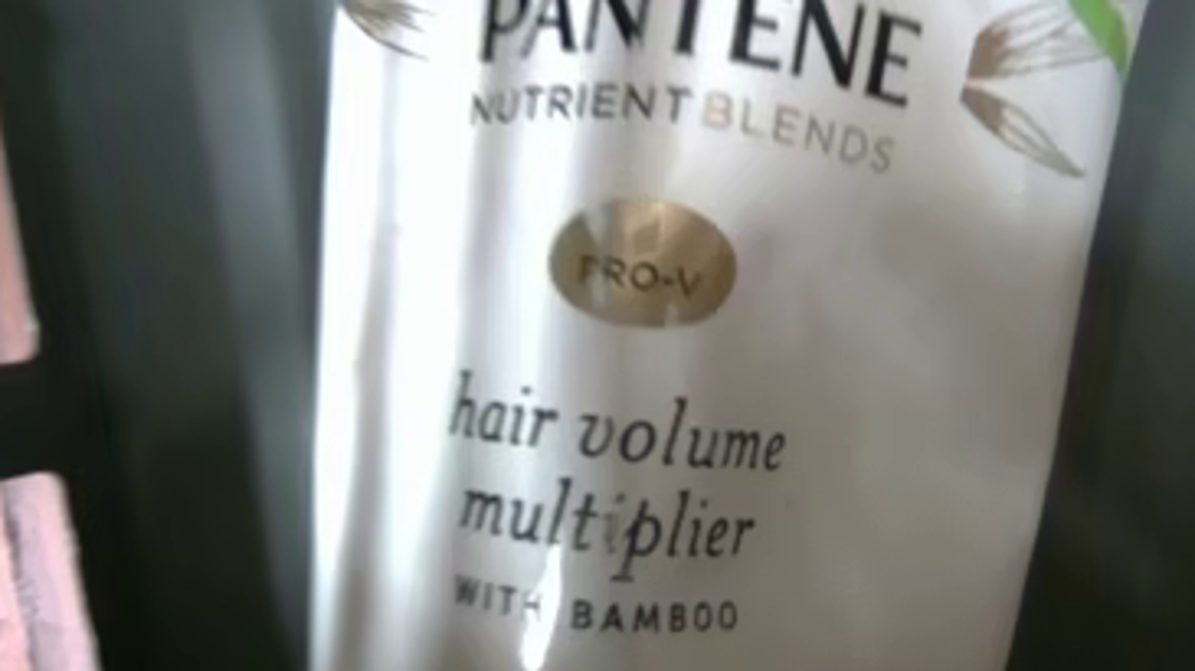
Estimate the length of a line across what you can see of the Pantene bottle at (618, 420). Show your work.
Actual size ≈ 6.0 cm
Edge pixels: (319, 412), (1052, 432)
Apparent size = √((1052 - 319)² + (432 - 412)²) = 733 px
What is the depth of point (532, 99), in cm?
7.7
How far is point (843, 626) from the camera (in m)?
0.079
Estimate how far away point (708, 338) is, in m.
0.075
